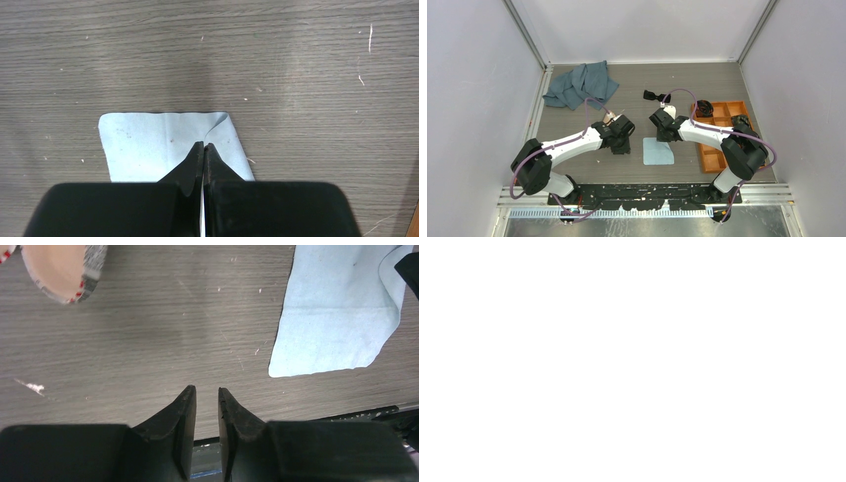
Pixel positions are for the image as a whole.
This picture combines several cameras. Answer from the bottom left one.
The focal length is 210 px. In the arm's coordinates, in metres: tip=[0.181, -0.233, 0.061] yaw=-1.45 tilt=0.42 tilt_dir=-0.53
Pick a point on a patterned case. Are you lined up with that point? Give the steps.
Patterned case: at (59, 269)
Where the gripper would land: (192, 357)
Offset right in the picture ≈ -0.076 m
Offset up in the picture ≈ 0.077 m
Picture right, in the arm's axes = (cos(yaw), sin(yaw)) = (cos(-1.45), sin(-1.45)) = (0.121, -0.993)
Picture up, in the arm's axes = (-sin(yaw), cos(yaw)) = (0.993, 0.121)
Move = offset right × picture right + offset up × picture up = -0.076 × (0.121, -0.993) + 0.077 × (0.993, 0.121) = (0.067, 0.085) m
New position = tip + move = (0.181, -0.233) + (0.067, 0.085) = (0.248, -0.148) m
Length of the move = √(0.067² + 0.085²) = 0.108 m
Lined up (within 0.02 m)? 0.108 ≥ 0.02, so no
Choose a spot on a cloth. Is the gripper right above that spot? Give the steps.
Cloth: at (336, 309)
Where the gripper would land: (192, 357)
Offset right in the picture ≈ 0.138 m
Offset up in the picture ≈ 0.035 m
Picture right, in the arm's axes = (cos(yaw), sin(yaw)) = (cos(-1.45), sin(-1.45)) = (0.121, -0.993)
Picture up, in the arm's axes = (-sin(yaw), cos(yaw)) = (0.993, 0.121)
Move = offset right × picture right + offset up × picture up = 0.138 × (0.121, -0.993) + 0.035 × (0.993, 0.121) = (0.051, -0.133) m
New position = tip + move = (0.181, -0.233) + (0.051, -0.133) = (0.232, -0.366) m
Length of the move = √(0.051² + (-0.133)²) = 0.142 m
Lined up (within 0.02 m)? 0.142 ≥ 0.02, so no
